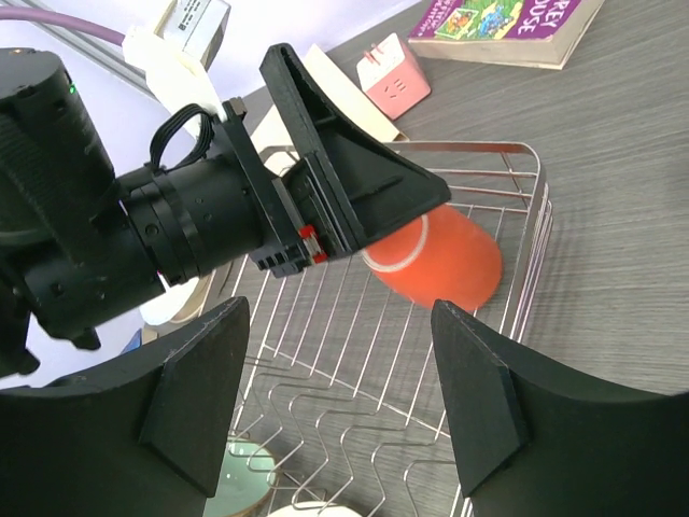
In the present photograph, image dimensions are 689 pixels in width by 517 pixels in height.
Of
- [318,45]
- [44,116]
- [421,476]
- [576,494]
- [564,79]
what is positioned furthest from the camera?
[318,45]

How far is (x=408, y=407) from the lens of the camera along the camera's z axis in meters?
0.382

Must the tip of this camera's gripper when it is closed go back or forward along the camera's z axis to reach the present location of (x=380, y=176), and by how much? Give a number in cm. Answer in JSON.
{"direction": "forward", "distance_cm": 7.0}

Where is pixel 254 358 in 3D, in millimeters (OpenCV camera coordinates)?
(-118, 129, 544)

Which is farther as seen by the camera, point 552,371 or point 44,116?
point 44,116

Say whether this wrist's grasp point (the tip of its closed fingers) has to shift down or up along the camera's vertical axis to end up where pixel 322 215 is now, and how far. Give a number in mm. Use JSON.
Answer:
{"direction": "up", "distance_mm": 38}

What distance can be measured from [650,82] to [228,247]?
35.8cm

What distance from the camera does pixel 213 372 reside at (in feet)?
0.355

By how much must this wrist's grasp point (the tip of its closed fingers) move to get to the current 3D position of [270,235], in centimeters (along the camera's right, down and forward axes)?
(-3.6, -3.0, 7.0)

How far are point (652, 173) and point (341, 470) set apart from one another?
14.55 inches

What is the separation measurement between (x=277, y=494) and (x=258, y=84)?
701mm

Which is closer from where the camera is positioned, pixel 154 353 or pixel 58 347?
pixel 154 353

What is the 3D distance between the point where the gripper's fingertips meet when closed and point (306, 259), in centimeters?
7.0

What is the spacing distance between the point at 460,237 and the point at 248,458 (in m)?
0.310

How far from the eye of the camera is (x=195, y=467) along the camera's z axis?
9.6 centimetres

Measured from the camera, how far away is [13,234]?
0.163 meters

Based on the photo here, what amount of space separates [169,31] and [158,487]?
21.5 centimetres

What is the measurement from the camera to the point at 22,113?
0.138 metres

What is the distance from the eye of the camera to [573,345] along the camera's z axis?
0.313 m

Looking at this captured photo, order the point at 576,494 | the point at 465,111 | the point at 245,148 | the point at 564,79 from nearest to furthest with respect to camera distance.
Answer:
1. the point at 576,494
2. the point at 245,148
3. the point at 564,79
4. the point at 465,111

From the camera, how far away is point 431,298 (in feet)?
1.019

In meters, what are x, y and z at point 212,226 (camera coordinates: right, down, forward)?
(-0.066, -0.015, 0.207)

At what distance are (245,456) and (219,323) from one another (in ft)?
1.199

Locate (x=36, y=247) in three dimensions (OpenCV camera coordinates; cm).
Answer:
(-13.2, -0.5, 17.8)

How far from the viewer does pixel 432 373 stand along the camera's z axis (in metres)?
0.378

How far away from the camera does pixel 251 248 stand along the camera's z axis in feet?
0.754

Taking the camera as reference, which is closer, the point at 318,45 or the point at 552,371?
the point at 552,371
